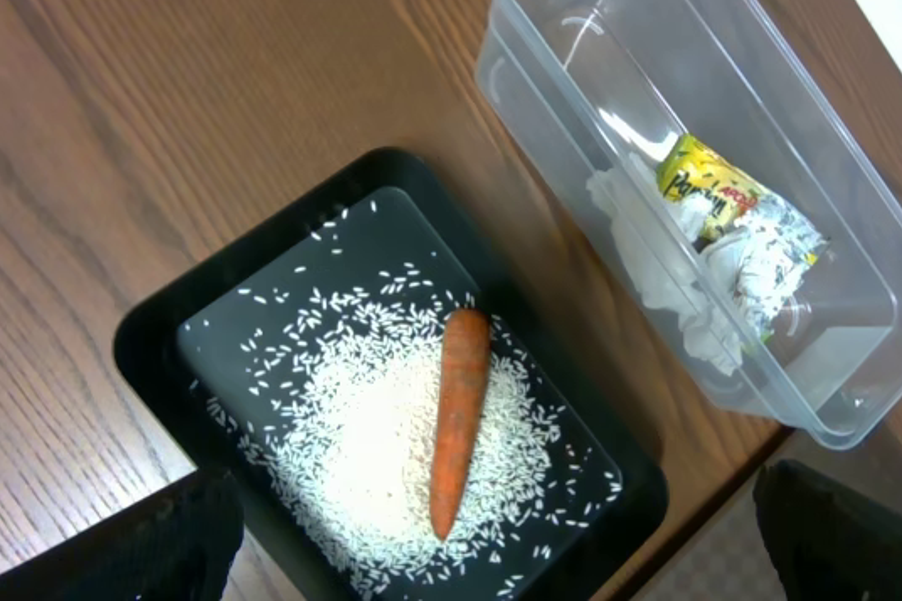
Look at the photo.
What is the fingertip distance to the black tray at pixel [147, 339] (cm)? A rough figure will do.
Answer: 27 centimeters.
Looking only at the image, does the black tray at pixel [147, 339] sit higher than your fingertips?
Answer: Yes.
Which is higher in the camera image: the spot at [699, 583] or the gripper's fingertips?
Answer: The gripper's fingertips.
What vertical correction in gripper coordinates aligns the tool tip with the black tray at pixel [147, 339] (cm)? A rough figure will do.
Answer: Down by 8 centimeters.
